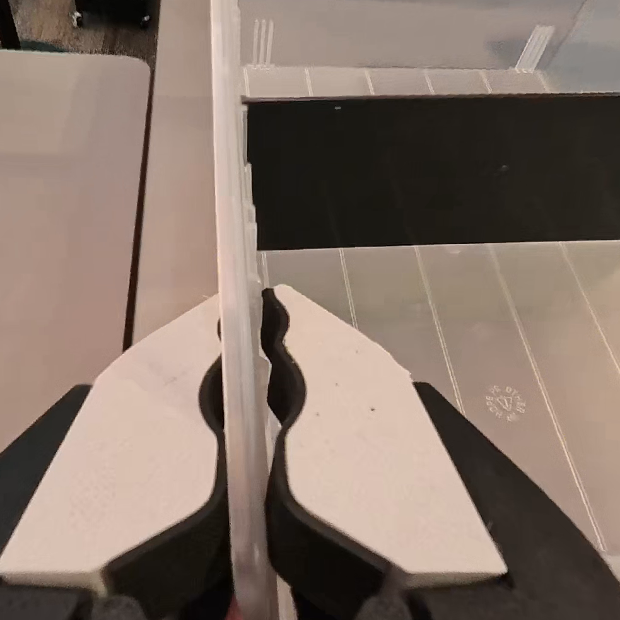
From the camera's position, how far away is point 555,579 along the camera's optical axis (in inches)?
2.53

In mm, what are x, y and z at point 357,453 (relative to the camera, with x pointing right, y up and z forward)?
(7, -23, 79)

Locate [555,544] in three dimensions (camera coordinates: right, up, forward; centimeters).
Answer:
(3.1, -3.1, 6.9)

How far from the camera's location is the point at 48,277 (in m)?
0.298

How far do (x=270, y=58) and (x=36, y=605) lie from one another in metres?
0.299

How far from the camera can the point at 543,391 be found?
211 mm

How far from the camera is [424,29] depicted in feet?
0.965

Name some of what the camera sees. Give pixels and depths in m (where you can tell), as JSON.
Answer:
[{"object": "clear plastic bin", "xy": [229, 125]}, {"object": "black divider", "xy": [501, 171], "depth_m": 0.204}]

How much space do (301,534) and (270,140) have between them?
0.446 feet

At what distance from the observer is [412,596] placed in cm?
6.1

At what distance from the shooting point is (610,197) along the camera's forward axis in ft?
0.739

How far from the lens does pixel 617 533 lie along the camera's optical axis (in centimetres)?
18.6

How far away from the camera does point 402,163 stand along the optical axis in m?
0.192
